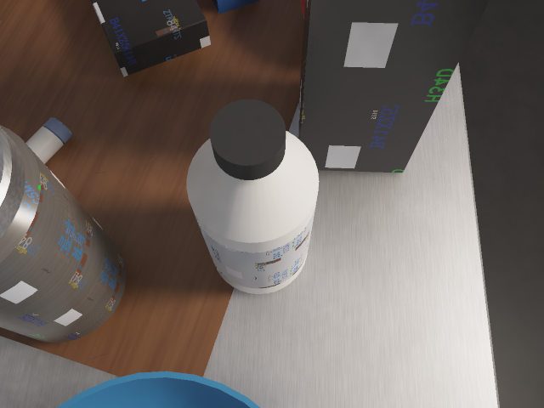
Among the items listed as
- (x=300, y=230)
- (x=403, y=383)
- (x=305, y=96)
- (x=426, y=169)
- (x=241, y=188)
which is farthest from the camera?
(x=426, y=169)

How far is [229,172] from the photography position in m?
0.207

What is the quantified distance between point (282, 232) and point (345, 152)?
4.65 inches

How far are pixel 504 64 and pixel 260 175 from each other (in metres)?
1.478

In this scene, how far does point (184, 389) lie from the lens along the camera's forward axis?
26.9 centimetres

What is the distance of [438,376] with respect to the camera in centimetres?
30.6

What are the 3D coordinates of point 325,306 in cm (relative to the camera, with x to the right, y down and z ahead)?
(3.3, 6.4, 32.2)

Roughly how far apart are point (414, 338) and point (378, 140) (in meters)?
0.122

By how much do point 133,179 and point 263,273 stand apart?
0.428 ft

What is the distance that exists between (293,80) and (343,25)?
16.1cm

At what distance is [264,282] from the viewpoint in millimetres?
299

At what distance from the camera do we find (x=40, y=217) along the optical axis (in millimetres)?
207

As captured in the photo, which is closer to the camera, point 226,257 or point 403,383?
point 226,257

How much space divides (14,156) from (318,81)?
146mm

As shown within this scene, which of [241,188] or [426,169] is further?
[426,169]

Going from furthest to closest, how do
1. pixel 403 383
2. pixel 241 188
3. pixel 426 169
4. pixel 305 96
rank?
1. pixel 426 169
2. pixel 403 383
3. pixel 305 96
4. pixel 241 188

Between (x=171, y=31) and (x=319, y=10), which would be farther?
(x=171, y=31)

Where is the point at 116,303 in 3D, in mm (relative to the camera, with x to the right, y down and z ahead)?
(-94, 61, 315)

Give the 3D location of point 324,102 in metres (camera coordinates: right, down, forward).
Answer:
(0.028, -0.055, 0.282)

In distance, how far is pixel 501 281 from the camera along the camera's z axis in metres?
1.228

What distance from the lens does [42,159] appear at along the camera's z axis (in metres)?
0.351

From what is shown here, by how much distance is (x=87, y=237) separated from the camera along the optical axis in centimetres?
25.9

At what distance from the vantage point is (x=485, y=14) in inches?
60.69
